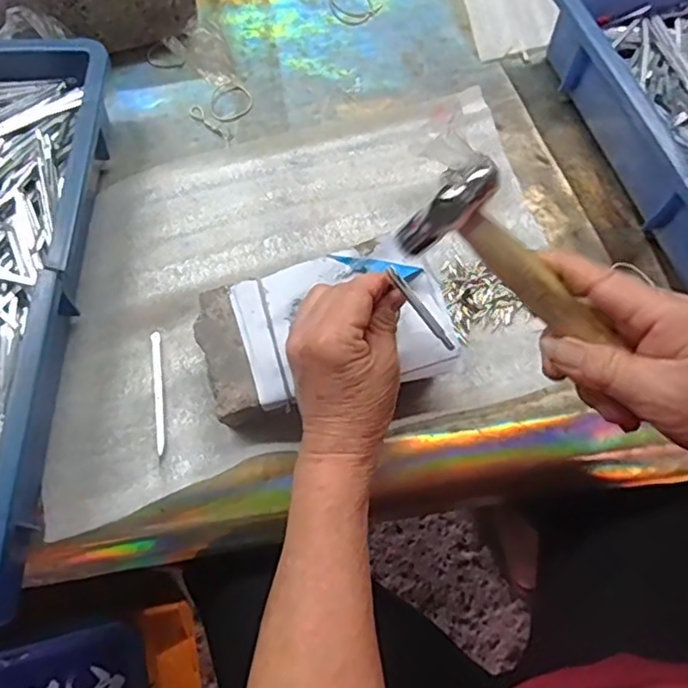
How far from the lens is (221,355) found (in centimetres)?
39.2

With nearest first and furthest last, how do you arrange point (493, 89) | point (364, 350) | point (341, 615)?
point (341, 615)
point (364, 350)
point (493, 89)

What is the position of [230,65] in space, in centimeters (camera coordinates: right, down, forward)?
(-10.4, -25.6, 51.8)

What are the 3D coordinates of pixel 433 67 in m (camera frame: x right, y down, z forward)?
(0.083, -0.257, 0.542)

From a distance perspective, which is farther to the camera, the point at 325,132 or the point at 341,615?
the point at 325,132

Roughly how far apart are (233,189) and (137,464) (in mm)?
221

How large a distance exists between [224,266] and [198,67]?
213 mm

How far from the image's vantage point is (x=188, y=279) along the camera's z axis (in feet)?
1.445

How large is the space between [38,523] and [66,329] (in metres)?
0.131

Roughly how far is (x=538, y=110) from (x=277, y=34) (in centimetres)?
25.1

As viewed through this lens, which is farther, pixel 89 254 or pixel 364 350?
pixel 89 254

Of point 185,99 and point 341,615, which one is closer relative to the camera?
point 341,615

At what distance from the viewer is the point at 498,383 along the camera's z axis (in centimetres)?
43.5

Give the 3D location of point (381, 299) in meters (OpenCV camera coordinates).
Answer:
(0.021, -0.027, 0.355)

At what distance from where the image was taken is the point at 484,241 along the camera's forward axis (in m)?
0.308

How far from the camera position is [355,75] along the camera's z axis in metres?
0.534

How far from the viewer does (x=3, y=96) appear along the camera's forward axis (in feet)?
1.455

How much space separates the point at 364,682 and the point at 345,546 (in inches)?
2.31

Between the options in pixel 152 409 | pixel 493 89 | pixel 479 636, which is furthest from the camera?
pixel 479 636

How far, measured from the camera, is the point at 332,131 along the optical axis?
0.500m

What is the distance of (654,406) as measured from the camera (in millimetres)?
285

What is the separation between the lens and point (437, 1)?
0.570m

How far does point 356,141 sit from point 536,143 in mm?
154
